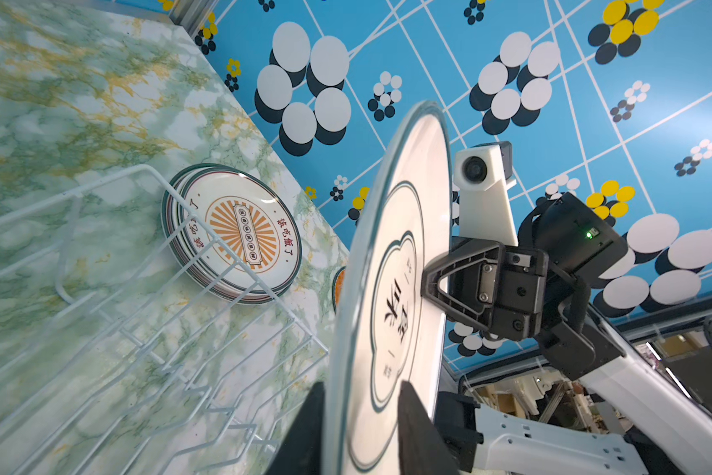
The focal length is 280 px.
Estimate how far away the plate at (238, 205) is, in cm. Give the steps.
Actual size ≈ 18.0 cm
Edges: (235, 298), (236, 169)
Size in the image = √((236 − 235)² + (298 − 169)²) = 129 px
Depth = focal length × actual size ÷ size in the image = 280 × 18.0 ÷ 129 = 39.1 cm
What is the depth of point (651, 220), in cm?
52.6
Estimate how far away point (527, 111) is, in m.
0.501
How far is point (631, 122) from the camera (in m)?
0.472
